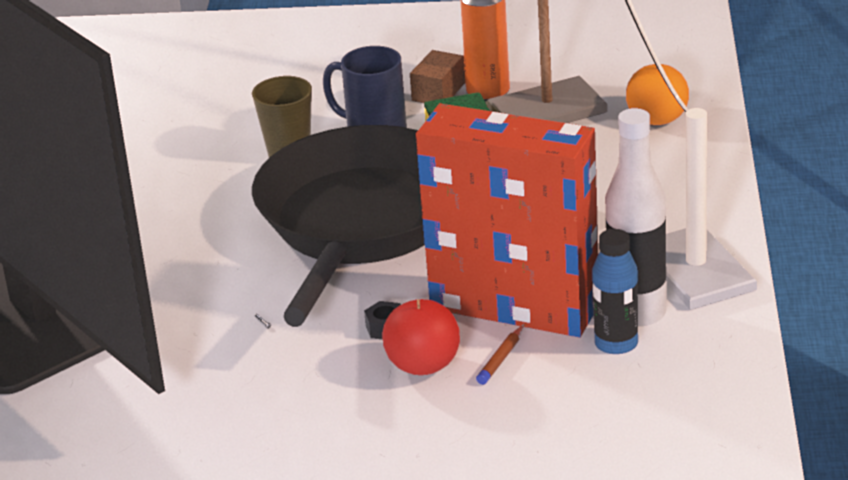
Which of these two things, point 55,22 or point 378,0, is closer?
point 55,22

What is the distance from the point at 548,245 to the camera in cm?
221.0

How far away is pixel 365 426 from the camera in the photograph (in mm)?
2162

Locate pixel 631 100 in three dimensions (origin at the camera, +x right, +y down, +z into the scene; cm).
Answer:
(23.9, -16.1, 257.0)

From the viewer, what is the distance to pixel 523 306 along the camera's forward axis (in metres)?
2.265

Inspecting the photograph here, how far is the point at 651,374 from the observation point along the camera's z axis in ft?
7.221

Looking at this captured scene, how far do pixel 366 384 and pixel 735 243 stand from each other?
44.5cm

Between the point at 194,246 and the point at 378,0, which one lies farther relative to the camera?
the point at 378,0

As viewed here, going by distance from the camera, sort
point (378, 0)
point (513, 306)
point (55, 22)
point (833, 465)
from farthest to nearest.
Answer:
point (378, 0) > point (833, 465) > point (513, 306) > point (55, 22)

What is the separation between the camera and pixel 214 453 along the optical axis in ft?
7.031

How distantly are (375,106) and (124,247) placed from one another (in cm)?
57.6

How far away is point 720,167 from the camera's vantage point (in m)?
2.509

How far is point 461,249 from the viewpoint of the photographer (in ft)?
7.403

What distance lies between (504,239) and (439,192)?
0.080 metres

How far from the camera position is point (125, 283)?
2062 mm

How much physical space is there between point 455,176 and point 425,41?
62.0cm

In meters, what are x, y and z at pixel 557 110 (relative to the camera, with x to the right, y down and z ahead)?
(0.156, -0.152, 2.608)

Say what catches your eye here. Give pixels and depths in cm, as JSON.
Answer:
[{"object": "marker", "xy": [499, 356], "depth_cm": 222.3}, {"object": "mug", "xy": [369, 87], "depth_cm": 252.5}]
